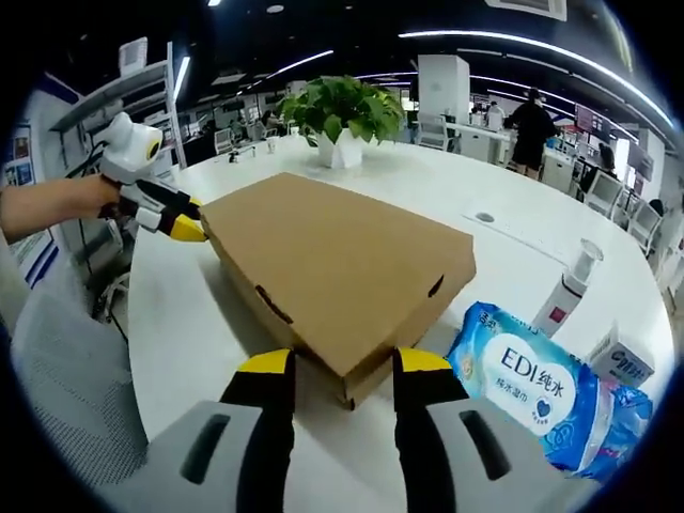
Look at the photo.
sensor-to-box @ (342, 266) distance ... 14 cm.
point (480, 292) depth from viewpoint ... 23 cm.
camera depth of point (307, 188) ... 26 cm.
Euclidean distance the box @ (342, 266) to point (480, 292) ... 19 cm.
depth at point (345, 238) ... 17 cm.
